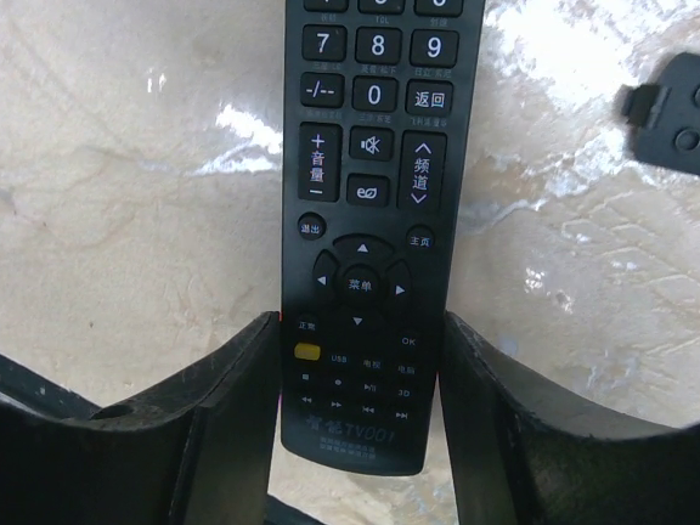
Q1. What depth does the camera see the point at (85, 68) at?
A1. about 5.7 inches

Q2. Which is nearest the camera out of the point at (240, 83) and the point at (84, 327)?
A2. the point at (240, 83)

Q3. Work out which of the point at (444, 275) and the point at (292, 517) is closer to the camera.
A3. the point at (292, 517)

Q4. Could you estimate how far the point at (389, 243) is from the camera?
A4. about 4.8 inches

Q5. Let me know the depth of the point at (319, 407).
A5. about 5.6 inches

